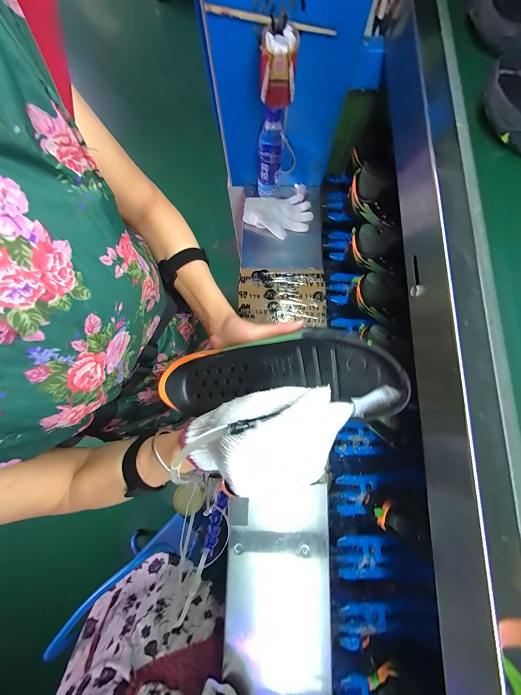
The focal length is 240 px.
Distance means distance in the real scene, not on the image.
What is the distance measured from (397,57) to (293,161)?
0.934ft

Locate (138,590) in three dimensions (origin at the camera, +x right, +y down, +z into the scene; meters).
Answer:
(-0.357, 0.713, 0.710)

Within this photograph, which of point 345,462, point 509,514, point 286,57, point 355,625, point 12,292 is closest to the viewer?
point 12,292

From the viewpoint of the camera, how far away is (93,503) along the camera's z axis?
29.5 centimetres

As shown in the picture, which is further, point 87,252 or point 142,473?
point 142,473

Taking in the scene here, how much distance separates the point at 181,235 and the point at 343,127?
0.647 m

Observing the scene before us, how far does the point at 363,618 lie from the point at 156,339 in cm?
79.4

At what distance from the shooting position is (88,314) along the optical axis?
0.634 ft

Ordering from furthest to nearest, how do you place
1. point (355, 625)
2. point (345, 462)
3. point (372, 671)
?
1. point (345, 462)
2. point (355, 625)
3. point (372, 671)

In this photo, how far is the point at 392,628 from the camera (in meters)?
0.561

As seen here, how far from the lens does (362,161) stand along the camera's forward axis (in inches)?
27.92

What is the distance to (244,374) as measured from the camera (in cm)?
31.0

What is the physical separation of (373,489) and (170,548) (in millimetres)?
671

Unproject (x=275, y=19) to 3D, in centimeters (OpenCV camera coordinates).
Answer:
(2.6, -56.1, 41.4)

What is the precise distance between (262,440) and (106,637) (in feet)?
3.083

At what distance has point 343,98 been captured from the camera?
537 mm

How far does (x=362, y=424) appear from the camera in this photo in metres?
0.636

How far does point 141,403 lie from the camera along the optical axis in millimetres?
385

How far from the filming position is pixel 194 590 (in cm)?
40.6

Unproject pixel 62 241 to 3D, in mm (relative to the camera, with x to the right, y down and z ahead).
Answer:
(-140, -76, 172)

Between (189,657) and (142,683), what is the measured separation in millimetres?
115

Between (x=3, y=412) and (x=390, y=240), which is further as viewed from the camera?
(x=390, y=240)

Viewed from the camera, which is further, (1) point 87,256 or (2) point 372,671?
(2) point 372,671
